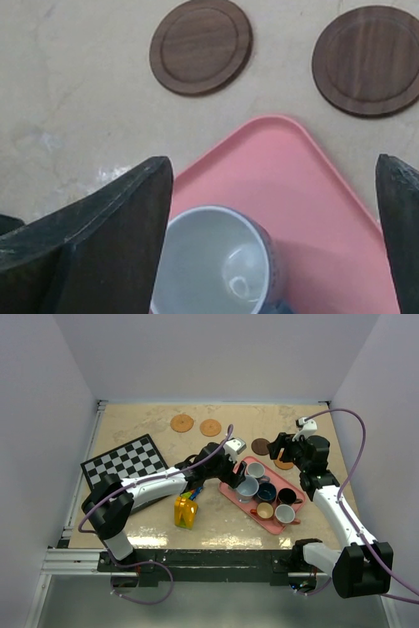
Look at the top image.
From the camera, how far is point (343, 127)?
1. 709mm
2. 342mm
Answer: 2. 342mm
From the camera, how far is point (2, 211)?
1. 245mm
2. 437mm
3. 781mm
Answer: 2. 437mm
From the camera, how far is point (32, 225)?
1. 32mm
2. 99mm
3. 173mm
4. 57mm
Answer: 2. 99mm
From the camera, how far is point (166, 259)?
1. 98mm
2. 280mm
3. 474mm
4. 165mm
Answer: 2. 280mm
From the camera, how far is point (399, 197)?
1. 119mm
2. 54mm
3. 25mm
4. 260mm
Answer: 1. 119mm
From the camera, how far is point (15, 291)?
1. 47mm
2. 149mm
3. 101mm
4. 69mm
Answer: 4. 69mm
